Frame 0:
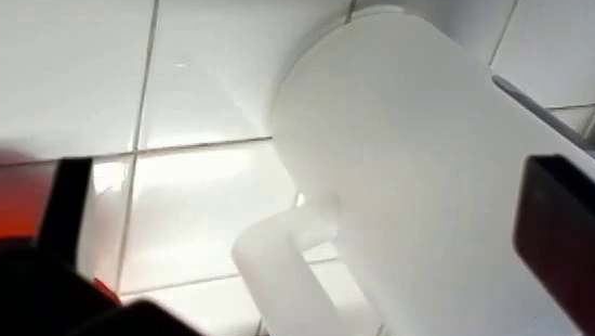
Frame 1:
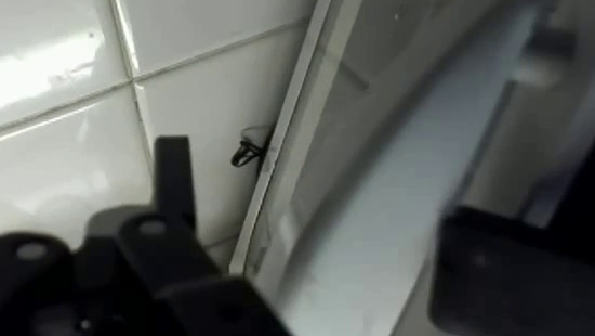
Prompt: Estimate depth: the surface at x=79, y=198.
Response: roughly 34.1 cm

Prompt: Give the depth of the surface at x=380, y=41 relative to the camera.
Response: roughly 30.6 cm

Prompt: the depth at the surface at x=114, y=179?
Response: roughly 34.3 cm

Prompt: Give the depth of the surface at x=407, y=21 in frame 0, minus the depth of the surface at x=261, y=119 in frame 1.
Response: 6.9 cm

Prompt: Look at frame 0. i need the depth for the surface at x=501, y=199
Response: roughly 34.2 cm

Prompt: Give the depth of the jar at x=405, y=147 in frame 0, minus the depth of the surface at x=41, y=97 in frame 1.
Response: 7.9 cm

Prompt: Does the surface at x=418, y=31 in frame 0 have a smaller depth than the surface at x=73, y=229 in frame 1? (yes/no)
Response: no

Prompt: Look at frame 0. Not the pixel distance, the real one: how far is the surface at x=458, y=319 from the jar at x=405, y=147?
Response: roughly 8.0 cm

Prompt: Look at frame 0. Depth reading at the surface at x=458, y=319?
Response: roughly 33.8 cm

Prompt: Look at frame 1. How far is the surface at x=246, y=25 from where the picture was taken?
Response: roughly 32.6 cm

